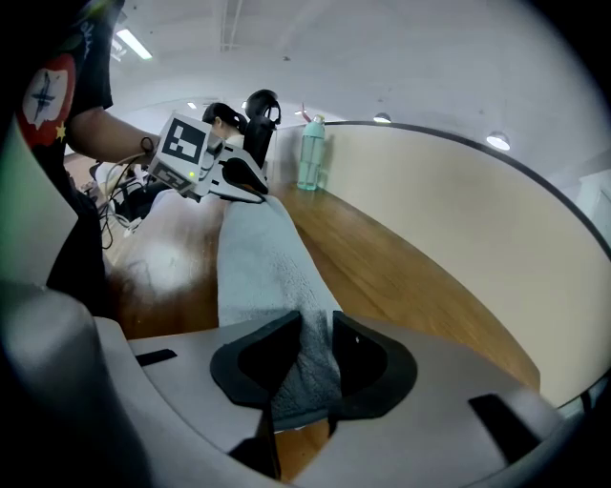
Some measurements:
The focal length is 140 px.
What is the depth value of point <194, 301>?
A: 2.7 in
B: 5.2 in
B

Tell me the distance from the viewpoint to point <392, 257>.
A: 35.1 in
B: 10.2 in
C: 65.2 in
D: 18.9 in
B

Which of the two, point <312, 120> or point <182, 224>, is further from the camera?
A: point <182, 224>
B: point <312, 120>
B

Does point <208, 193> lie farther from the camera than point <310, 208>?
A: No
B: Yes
A

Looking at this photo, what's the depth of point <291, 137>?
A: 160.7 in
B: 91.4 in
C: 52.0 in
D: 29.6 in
D

